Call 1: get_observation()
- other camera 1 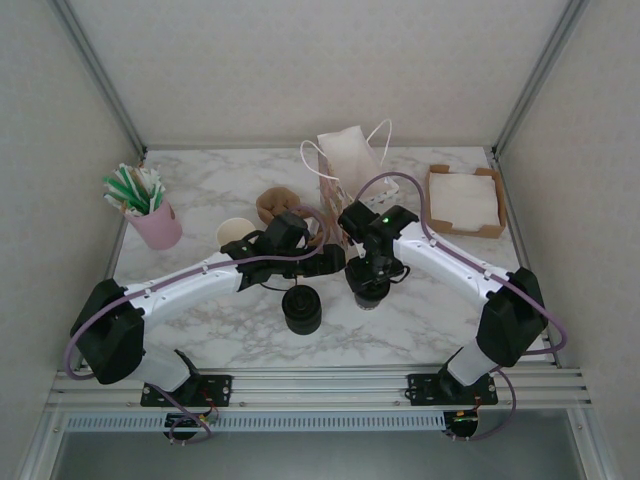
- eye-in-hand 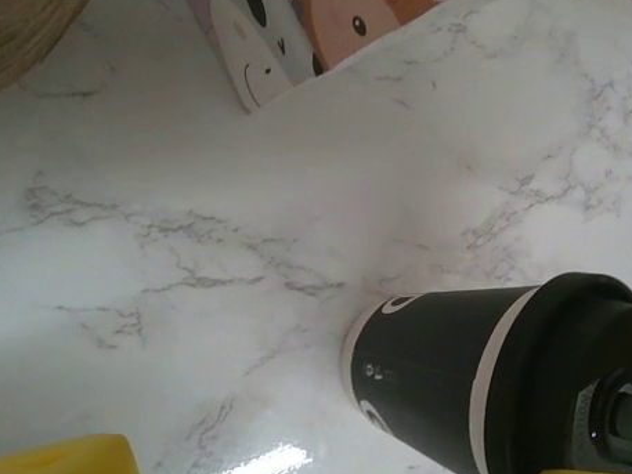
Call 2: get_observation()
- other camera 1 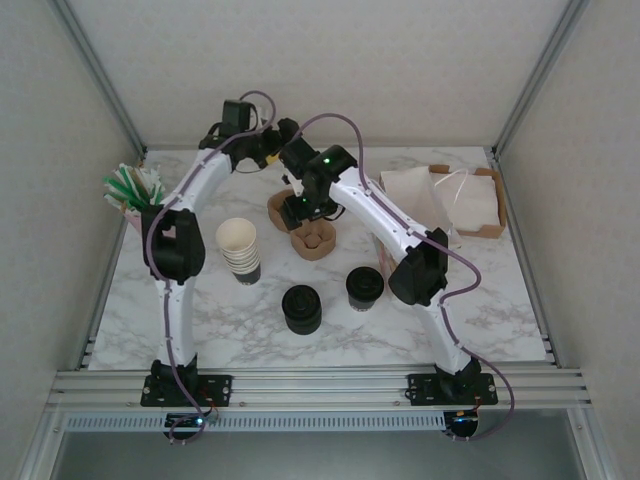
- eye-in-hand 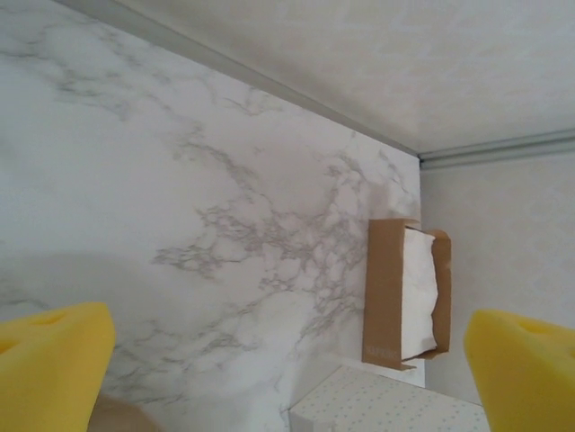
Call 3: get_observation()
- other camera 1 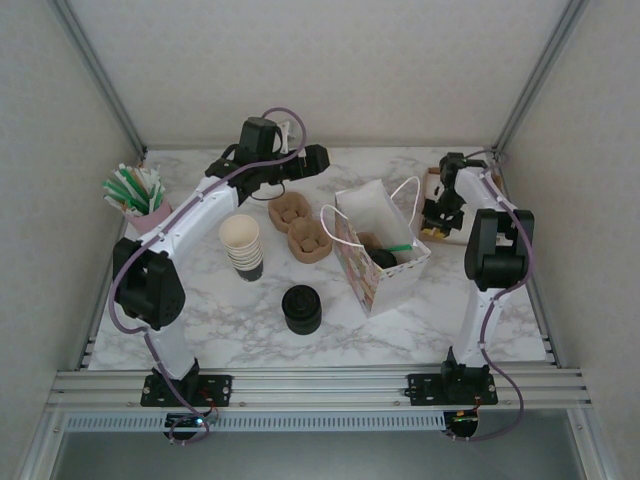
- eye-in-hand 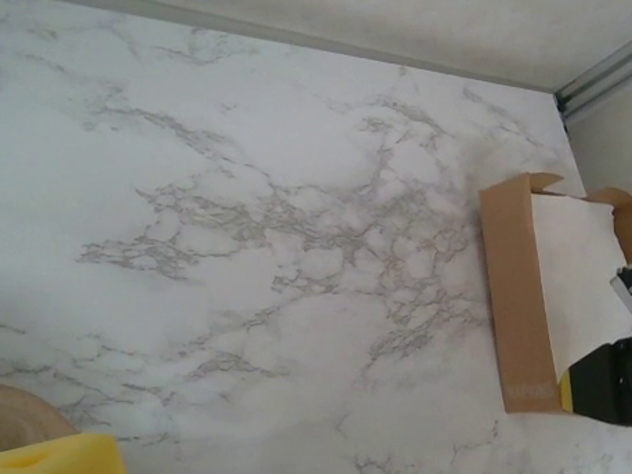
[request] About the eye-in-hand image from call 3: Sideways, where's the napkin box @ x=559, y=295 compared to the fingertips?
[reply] right 15.2cm
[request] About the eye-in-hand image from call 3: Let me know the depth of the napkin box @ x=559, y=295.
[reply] approx. 51.4cm
